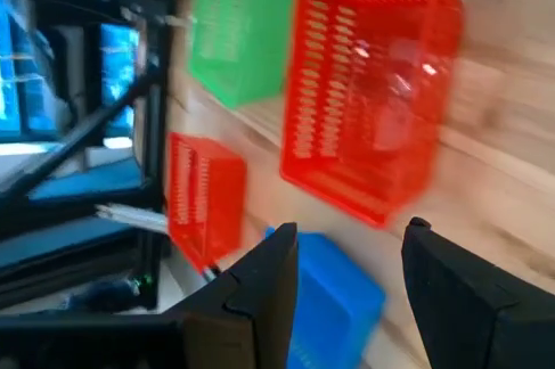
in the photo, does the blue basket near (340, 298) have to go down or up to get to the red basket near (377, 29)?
up
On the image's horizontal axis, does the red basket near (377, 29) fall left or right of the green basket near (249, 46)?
right
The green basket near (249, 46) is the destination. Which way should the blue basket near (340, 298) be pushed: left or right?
left
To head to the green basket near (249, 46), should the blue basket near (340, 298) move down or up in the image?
up
